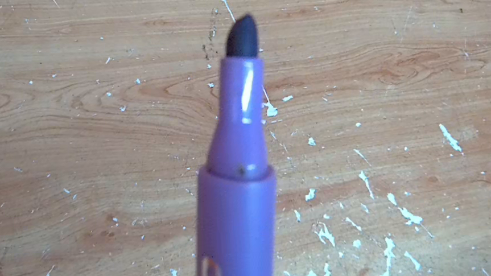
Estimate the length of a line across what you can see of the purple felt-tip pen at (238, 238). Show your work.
True size ≈ 1.4 cm
Endpoints: (197, 237), (273, 239)
Apparent size = √((273 − 197)² + (239 − 237)²) = 76 px
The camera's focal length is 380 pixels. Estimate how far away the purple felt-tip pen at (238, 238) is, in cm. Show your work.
Depth = focal length × true size ÷ apparent size = 380 × 1.4 ÷ 76 = 7.0 cm
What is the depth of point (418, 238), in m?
0.316
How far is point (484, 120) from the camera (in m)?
0.377
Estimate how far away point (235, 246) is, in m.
0.067
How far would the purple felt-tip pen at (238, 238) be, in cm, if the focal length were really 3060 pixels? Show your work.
Depth = focal length × true size ÷ apparent size = 3060 × 1.4 ÷ 76 = 56.4 cm
